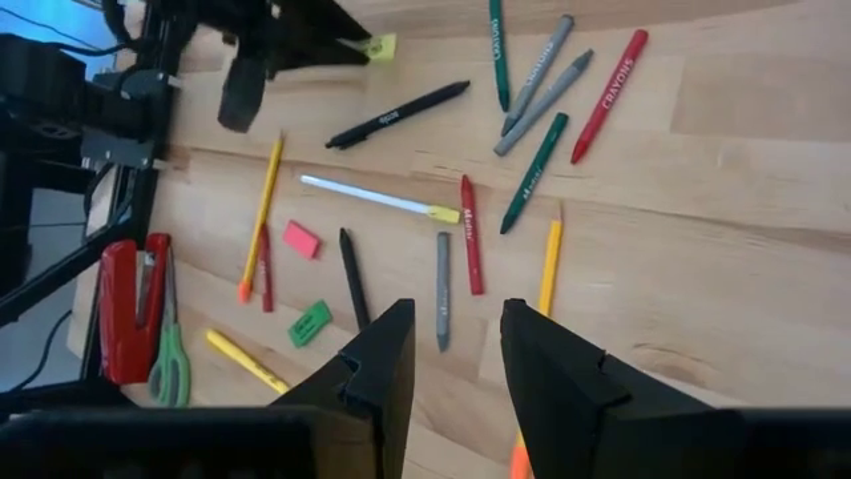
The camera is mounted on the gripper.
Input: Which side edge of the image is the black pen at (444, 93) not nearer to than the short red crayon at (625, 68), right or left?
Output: right
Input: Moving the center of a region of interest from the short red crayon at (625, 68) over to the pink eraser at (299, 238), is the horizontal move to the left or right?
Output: left
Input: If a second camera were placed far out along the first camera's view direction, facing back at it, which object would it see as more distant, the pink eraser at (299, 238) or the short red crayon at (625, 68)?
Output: the short red crayon
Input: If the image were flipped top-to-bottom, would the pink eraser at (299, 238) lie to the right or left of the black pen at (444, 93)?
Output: left
